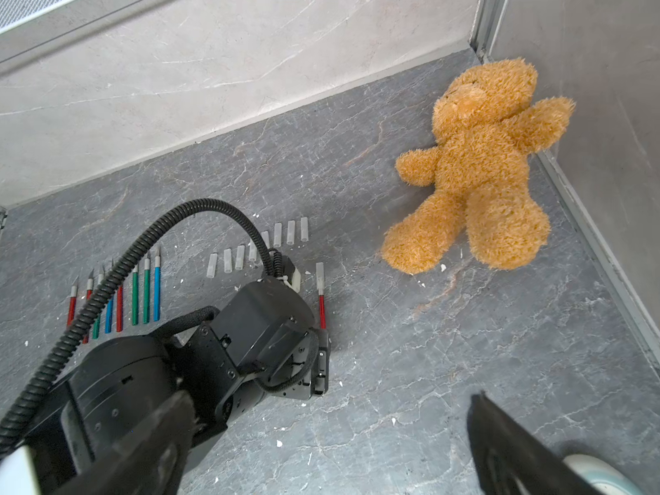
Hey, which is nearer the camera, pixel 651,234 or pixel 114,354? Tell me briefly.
Measured from the camera, the closer of pixel 651,234 and pixel 114,354 is pixel 114,354.
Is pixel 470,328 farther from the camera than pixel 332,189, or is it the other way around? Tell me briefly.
Given pixel 470,328 and pixel 332,189, the farther one from the lens is pixel 332,189.
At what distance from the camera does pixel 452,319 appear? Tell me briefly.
The z-distance from the camera to pixel 452,319 is 37.9 centimeters.
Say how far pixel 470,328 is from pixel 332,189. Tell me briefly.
Pixel 470,328 and pixel 332,189 sit about 29.8 centimeters from each other.
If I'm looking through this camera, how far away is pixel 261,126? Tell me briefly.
The camera sees pixel 261,126 at a depth of 58.3 centimeters.
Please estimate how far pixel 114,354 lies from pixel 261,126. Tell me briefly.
The segment joining pixel 114,354 and pixel 261,126 has a length of 50.9 centimeters.
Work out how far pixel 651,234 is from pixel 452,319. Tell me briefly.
The vector from pixel 651,234 to pixel 452,319 has a length of 26.3 centimeters.
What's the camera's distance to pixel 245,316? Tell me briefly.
The camera is separated from pixel 245,316 by 19.1 centimeters.
